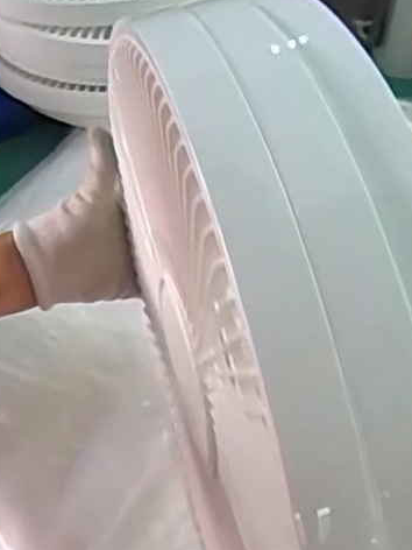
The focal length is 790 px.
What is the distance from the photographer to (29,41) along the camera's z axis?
804 mm

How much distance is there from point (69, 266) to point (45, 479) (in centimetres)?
14.8

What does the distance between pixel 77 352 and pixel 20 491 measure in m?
0.119

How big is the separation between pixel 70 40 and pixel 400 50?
398 mm

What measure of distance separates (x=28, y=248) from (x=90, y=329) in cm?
13.9

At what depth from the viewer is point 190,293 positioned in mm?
413

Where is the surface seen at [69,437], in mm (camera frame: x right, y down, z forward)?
(-99, 116, 576)

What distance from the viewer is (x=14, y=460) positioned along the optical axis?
22.20 inches

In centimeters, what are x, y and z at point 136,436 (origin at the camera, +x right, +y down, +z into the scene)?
(-5.0, 11.3, 57.0)

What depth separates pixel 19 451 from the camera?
0.569 metres

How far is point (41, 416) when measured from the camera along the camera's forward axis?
59.1 centimetres

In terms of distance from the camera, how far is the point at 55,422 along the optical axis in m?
0.587

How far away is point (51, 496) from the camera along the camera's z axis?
54.2 cm

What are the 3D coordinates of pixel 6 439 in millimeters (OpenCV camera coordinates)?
(-145, 118, 578)

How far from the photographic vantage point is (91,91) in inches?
32.16

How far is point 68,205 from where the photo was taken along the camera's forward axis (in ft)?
1.666

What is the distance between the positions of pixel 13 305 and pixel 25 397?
0.104m

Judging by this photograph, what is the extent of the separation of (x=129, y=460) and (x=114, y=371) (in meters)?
0.080
